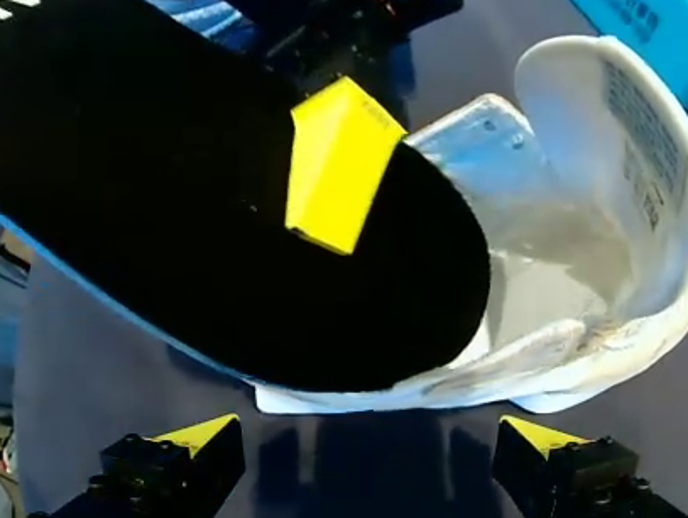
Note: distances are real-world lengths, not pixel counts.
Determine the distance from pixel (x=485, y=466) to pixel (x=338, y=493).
About 82 mm.
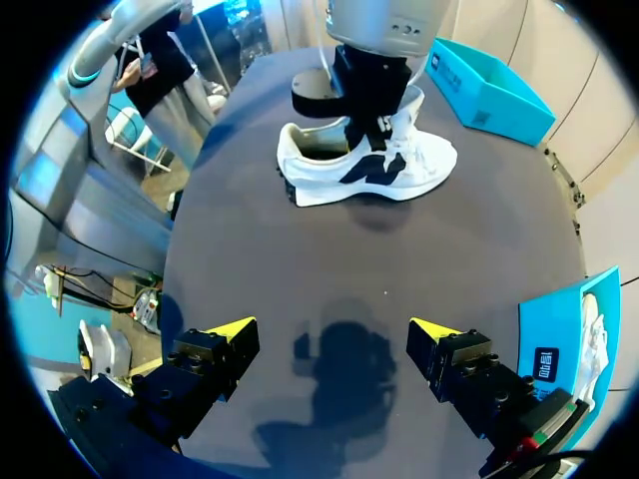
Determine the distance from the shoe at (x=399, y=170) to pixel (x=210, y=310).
About 359 mm.
